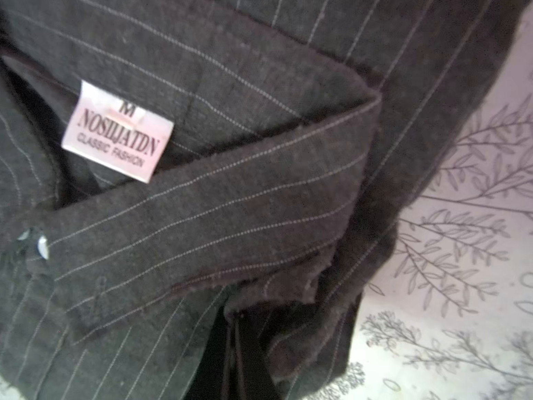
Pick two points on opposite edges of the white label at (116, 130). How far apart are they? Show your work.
Real size ~ 2.3 cm
Edges: (102, 164), (129, 101)
Size in pixels = sqrt((129 - 102)**2 + (164 - 101)**2) = 69 px
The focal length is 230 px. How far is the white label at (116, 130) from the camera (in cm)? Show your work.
Distance = focal length * real size / size in pixels = 230 * 2.3 / 69 = 7.7 cm
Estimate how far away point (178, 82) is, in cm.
8.0
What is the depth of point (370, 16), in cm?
7.5
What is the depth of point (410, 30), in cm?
7.8
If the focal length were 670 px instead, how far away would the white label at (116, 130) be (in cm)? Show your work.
Distance = focal length * real size / size in pixels = 670 * 2.3 / 69 = 22.3 cm
